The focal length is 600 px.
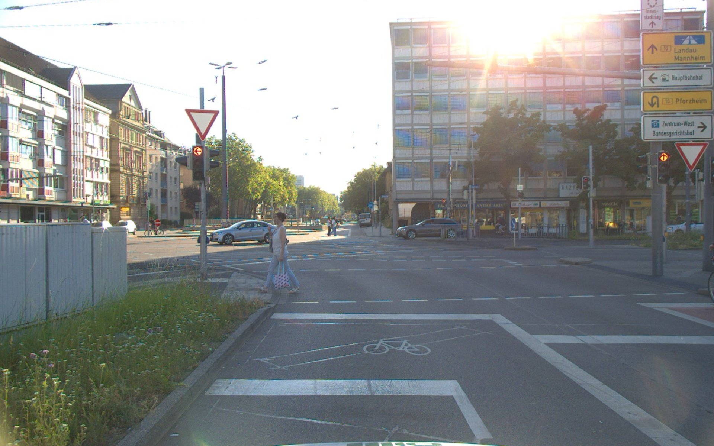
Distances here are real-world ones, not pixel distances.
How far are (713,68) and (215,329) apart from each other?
15052 millimetres

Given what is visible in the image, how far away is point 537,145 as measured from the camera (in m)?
57.4

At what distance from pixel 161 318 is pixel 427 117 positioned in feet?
173

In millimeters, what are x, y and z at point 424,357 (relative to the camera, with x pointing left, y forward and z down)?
(-682, 6671, 1461)

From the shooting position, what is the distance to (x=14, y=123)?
6049cm

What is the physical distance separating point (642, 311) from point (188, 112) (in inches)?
419

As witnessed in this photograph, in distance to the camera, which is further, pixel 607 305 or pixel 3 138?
pixel 3 138

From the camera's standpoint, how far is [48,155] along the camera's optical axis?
221ft

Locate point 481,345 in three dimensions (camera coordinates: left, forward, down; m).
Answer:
(-1.43, 7.29, 1.47)

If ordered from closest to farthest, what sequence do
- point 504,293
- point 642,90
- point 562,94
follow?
point 504,293 → point 642,90 → point 562,94

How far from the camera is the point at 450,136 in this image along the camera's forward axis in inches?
2281

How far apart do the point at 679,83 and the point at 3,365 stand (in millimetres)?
16325

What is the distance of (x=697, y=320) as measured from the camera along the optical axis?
907 centimetres

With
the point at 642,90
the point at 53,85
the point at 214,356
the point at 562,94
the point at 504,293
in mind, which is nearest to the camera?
the point at 214,356

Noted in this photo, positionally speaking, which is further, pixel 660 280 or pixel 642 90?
pixel 642 90

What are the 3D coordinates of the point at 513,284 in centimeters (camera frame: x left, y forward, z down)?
(-348, 1386, 143)

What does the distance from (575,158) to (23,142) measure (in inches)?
2155

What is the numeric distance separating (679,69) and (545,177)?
1669 inches

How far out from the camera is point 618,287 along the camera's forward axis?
13213 mm

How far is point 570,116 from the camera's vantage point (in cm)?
5718

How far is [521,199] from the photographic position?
56.2 m

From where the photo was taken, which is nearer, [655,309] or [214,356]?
[214,356]

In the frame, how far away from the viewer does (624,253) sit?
2358 centimetres
